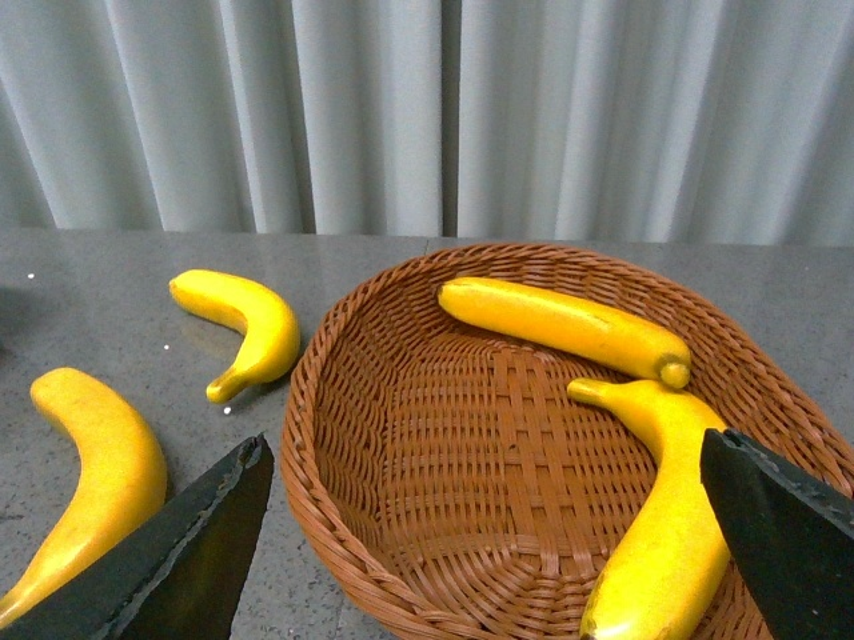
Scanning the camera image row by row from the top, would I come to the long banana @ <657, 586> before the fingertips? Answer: No.
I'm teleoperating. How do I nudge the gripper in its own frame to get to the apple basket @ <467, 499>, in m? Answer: It's 0.012 m right, 0.145 m down and 0.117 m forward.
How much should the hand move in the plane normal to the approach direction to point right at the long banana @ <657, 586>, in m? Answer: The in-plane displacement from the gripper axis to the long banana @ <657, 586> amounts to 0.073 m right and 0.103 m down.
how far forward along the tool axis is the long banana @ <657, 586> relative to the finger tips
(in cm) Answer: Approx. 4.0 cm.
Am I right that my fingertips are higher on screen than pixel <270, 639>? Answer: Yes.
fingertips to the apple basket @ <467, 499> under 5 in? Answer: No
